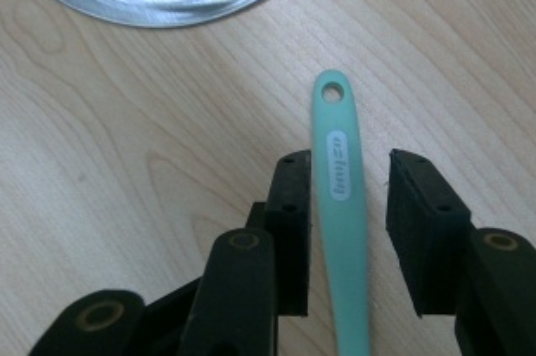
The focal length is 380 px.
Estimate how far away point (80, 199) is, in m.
0.141
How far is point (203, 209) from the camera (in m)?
0.141
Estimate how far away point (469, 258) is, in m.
0.071
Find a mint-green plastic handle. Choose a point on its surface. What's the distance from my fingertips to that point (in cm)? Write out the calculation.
Where the fingertips would meet: pixel (348, 185), depth: about 11.2 cm
Mint-green plastic handle: pixel (336, 135), depth: about 13.3 cm
Forward = object depth - fingertip depth = 13.3 - 11.2 = 2.1 cm
Right of the fingertips: about -0.3 cm
Down from the fingertips: about -1.6 cm
Total distance = sqrt(forward^2 + right^2 + down^2) = sqrt(2.1^2 + (-0.3)^2 + (-1.6)^2) = 2.7 cm
